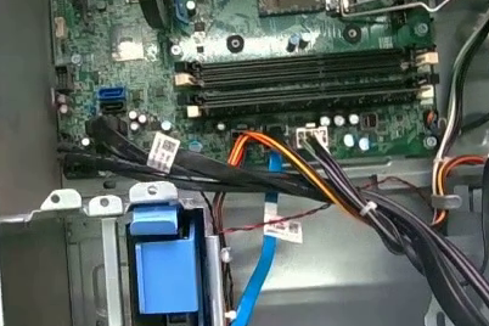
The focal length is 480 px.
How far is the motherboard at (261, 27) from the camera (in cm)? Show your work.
Real size ≈ 24.3 cm
Edges: (52, 27), (432, 27)
Size in the image = 432 - 52 = 380 px
Depth = focal length * real size / size in the image = 480 * 24.3 / 380 = 30.7 cm
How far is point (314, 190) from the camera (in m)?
0.26
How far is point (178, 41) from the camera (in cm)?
31.5
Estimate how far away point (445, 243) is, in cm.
23.6
